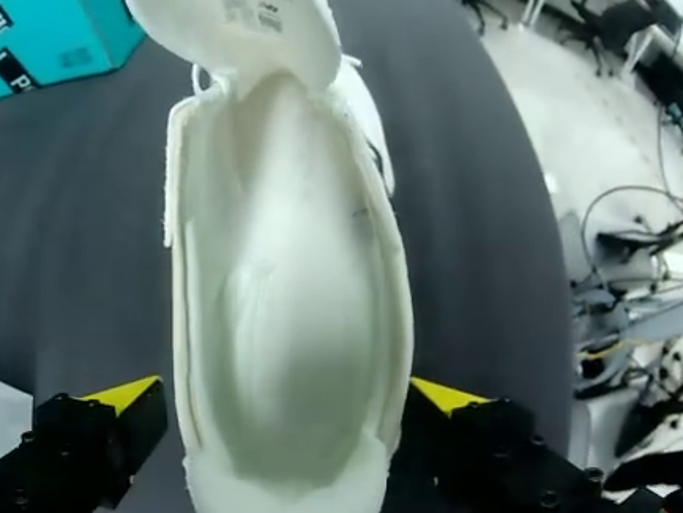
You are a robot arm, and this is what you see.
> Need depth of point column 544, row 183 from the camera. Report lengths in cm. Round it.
The camera is 25 cm from point column 544, row 183.
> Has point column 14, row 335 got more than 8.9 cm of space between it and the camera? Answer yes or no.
Yes.
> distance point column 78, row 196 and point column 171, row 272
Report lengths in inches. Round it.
Close to 4 in.
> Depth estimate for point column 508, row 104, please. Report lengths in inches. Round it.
Looks like 11 in.
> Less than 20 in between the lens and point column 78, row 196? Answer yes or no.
Yes.
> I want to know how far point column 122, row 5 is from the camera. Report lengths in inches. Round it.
The camera is 8 in from point column 122, row 5.
